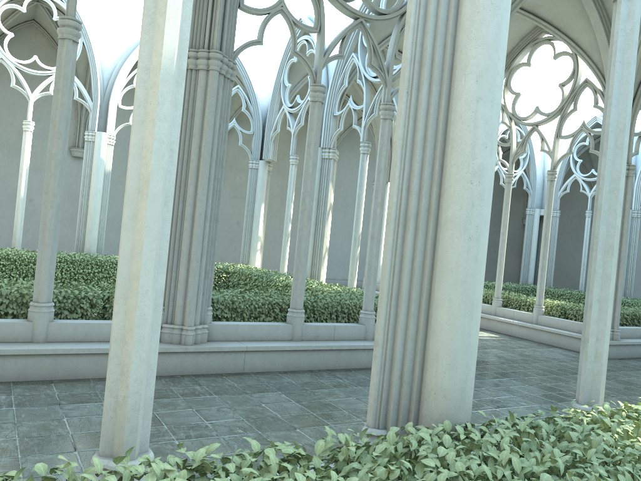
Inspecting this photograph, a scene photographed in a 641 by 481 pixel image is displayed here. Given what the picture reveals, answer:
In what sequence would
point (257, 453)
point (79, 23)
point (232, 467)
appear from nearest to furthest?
point (232, 467)
point (257, 453)
point (79, 23)

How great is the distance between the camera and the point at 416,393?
9.98 feet

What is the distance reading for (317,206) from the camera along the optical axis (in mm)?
13351

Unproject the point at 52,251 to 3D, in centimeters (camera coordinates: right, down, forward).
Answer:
(-307, 13, 635)

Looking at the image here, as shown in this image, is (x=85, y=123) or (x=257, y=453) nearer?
(x=257, y=453)

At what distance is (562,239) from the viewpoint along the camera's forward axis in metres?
27.3

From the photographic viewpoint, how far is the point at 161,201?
2.37m

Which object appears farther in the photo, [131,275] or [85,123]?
[85,123]

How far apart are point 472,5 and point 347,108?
9.92 metres

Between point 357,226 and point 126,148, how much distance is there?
10418 millimetres

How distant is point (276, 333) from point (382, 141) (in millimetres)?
3379

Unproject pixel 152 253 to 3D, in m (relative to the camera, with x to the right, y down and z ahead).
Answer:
(-0.71, 0.05, 2.35)

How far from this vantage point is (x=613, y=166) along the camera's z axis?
406 centimetres

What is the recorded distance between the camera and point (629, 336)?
12.3m

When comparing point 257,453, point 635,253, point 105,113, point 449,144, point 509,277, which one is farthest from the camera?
point 509,277

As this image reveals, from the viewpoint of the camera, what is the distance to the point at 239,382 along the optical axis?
678 centimetres

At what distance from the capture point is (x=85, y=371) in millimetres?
6289

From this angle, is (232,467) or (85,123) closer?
(232,467)

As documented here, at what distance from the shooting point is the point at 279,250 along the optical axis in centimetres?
2195

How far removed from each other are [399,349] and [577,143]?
72.5 ft

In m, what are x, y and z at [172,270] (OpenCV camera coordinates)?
(-1.87, 0.38, 7.03)

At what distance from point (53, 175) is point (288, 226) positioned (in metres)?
8.88

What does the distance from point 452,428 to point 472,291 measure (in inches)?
28.8
